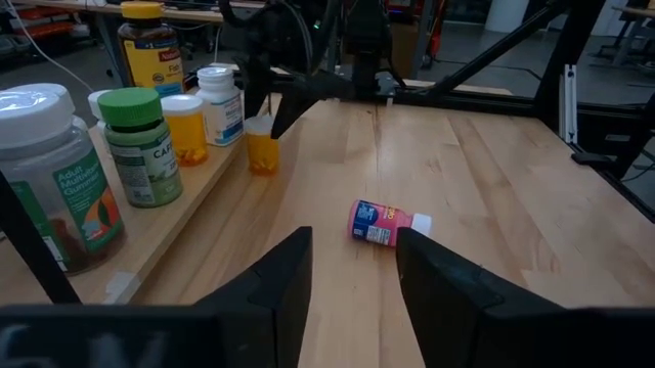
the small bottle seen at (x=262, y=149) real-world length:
2.9 inches
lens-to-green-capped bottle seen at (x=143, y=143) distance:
10.3 inches
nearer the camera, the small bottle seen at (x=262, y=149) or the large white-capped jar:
the large white-capped jar
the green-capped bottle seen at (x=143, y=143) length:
4.0 inches
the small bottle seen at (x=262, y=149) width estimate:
1.5 inches
